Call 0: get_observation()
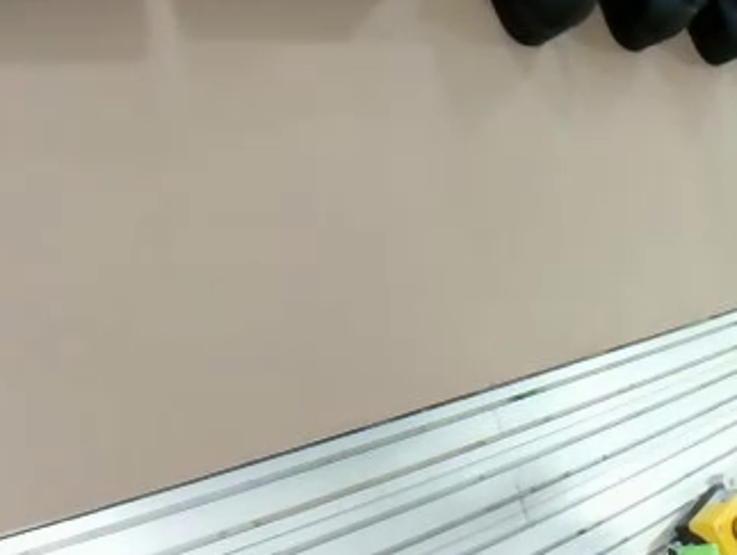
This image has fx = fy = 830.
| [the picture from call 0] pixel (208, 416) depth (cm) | 49.2 |
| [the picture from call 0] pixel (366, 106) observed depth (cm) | 62.4 |
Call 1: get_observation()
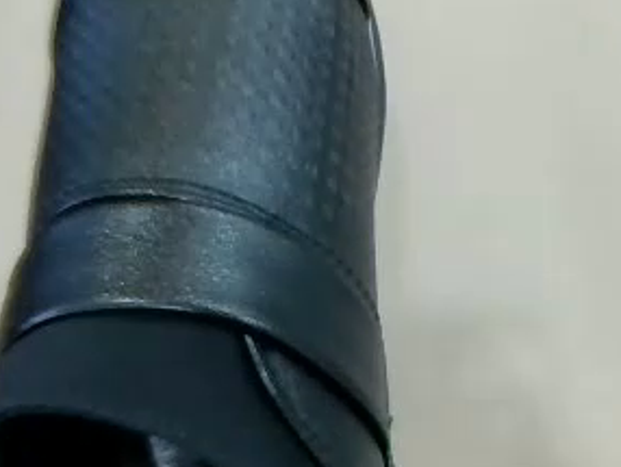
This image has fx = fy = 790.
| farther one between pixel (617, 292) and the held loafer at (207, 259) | pixel (617, 292) |
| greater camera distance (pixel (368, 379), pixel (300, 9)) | pixel (300, 9) |
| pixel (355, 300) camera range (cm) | 12.8 |
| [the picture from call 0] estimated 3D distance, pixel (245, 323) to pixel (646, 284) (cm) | 39.5 |
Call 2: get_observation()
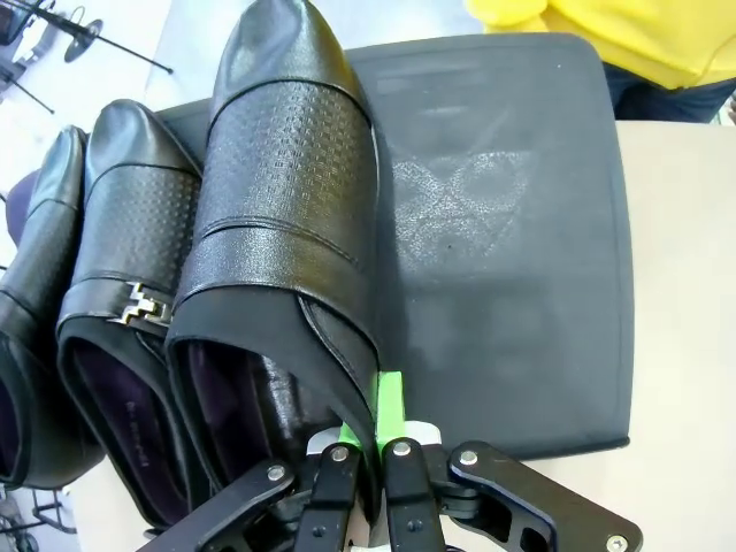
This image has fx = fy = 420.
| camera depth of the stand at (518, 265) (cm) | 21.5 |
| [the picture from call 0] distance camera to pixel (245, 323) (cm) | 52.4 |
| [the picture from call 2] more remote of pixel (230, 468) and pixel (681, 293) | pixel (681, 293) |
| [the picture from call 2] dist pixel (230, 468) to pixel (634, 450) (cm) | 28.9 |
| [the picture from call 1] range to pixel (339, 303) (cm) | 12.3 |
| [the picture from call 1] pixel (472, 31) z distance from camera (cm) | 35.1 |
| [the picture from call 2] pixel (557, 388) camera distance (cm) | 21.4 |
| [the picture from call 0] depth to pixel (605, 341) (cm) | 68.4 |
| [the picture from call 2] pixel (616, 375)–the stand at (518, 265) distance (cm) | 8.9 |
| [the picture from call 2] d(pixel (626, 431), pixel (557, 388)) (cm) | 5.8 |
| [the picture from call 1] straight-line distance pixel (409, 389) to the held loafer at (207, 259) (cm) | 22.8 |
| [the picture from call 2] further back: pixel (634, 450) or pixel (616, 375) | pixel (634, 450) |
